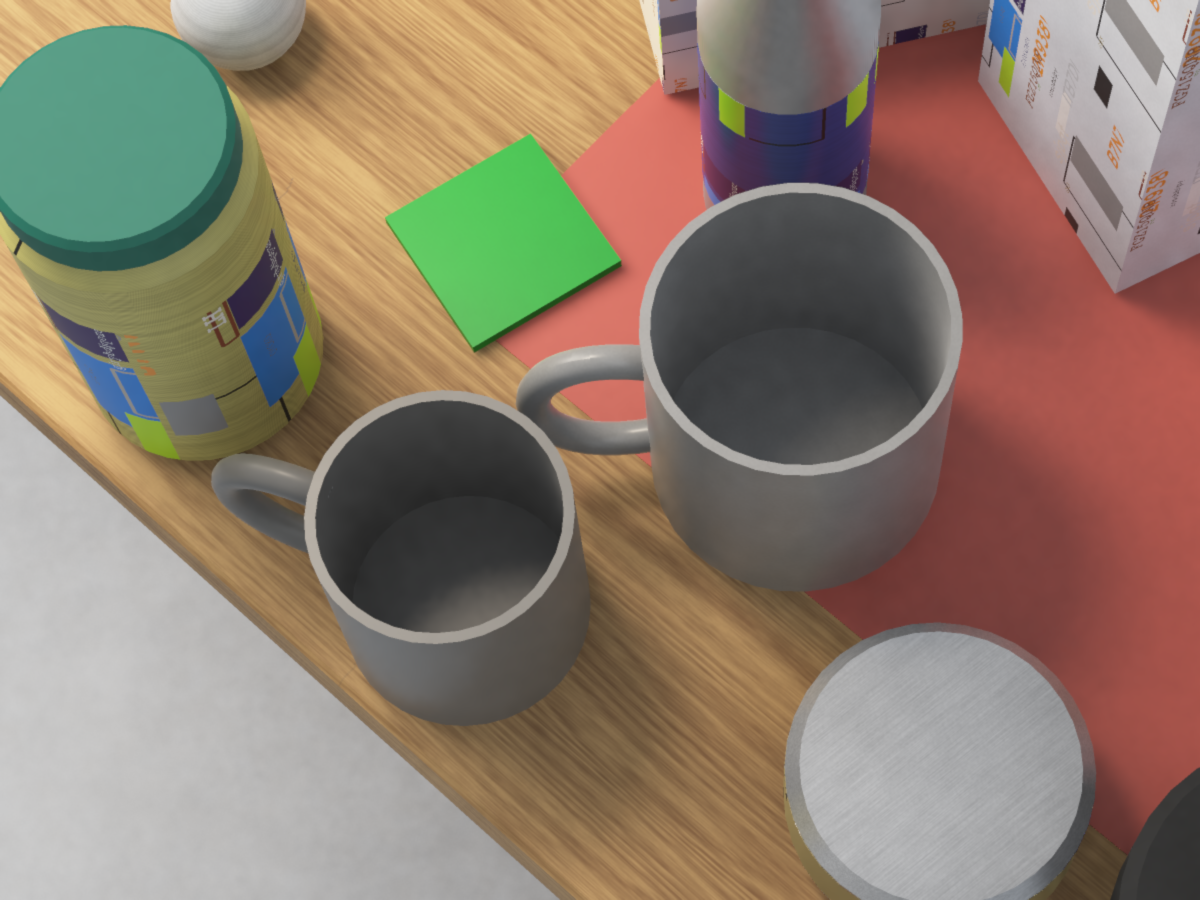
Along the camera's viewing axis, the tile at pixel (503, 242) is 83.3 centimeters out.
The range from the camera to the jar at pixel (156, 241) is 68.7 centimeters.
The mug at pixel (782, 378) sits 81.0 centimeters from the camera.
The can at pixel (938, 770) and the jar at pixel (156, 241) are 25.3 centimeters apart.
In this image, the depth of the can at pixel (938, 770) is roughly 72.9 centimeters.
